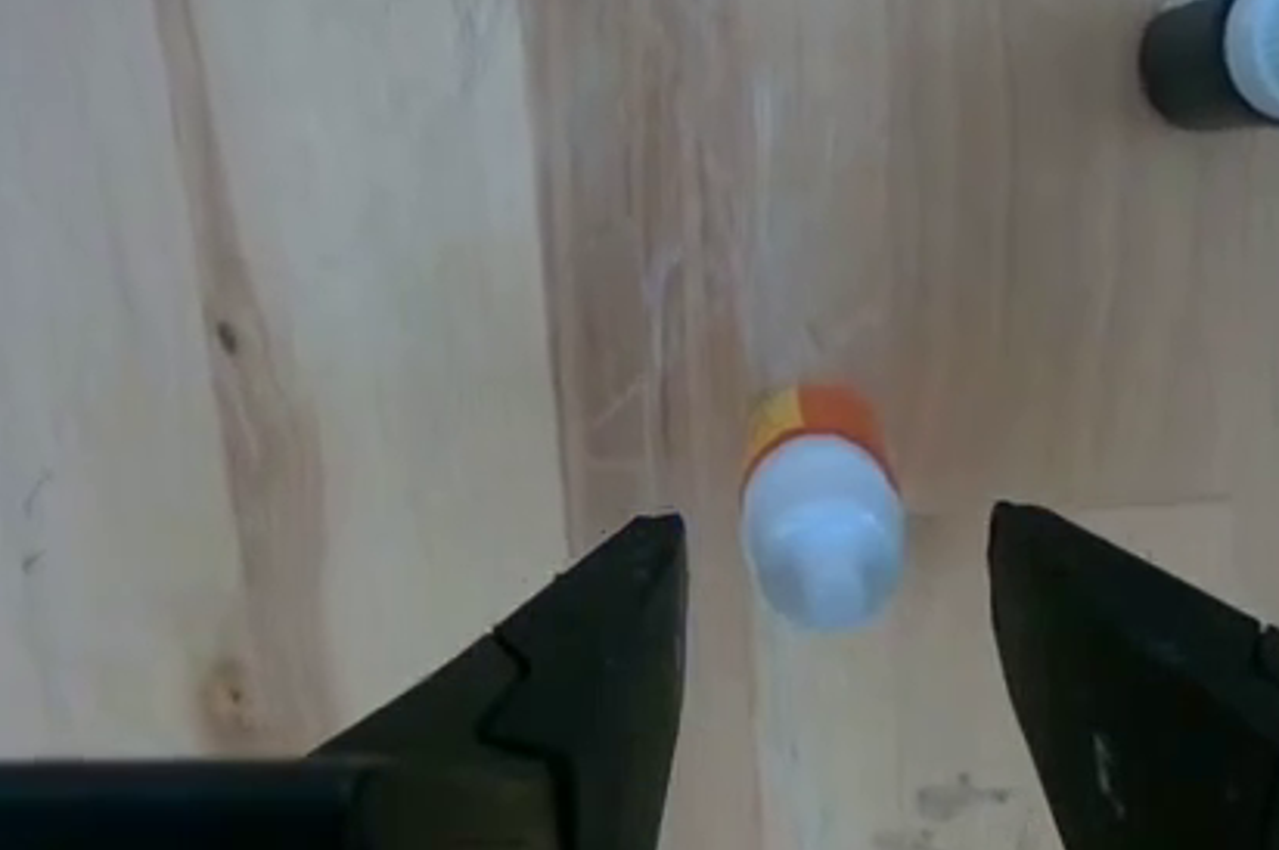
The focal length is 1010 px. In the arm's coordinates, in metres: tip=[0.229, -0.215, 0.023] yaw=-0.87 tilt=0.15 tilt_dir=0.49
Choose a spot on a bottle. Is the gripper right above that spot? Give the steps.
Bottle: pixel (818, 504)
Spot straight below the gripper: (830, 533)
Offset right in the image ≈ -0.002 m
Offset up in the image ≈ 0.006 m
Image right, in the arm's axes = (cos(yaw), sin(yaw)) = (cos(-0.87), sin(-0.87)) = (0.645, -0.764)
Image up, in the arm's axes = (-sin(yaw), cos(yaw)) = (0.764, 0.645)
Move = offset right * image right + offset up * image up = -0.002 * (0.645, -0.764) + 0.006 * (0.764, 0.645) = (0.003, 0.005) m
Target = tip + move = (0.229, -0.215) + (0.003, 0.005) = (0.232, -0.210) m
Length of the move = sqrt(0.003^2 + 0.005^2) = 0.006 m
Lined up (within 0.02 m)? 0.006 < 0.02, so yes
